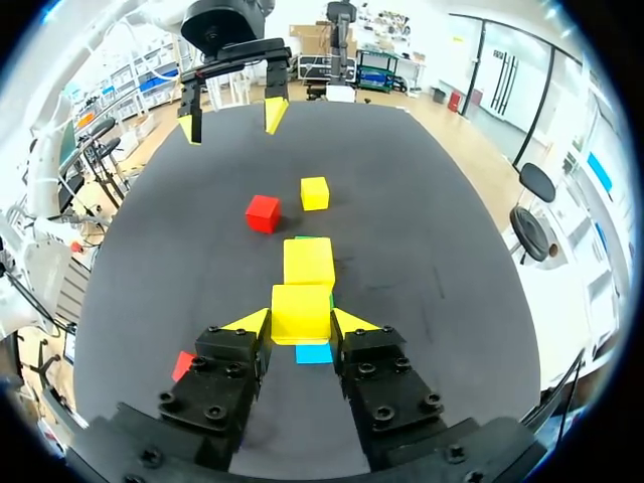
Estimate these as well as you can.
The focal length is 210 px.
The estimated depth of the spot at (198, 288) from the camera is 20.3 centimeters.
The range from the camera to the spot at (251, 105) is 50.1 centimeters.
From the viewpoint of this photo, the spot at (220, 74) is 18.9 centimeters away.
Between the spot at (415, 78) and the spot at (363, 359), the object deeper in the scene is the spot at (415, 78).
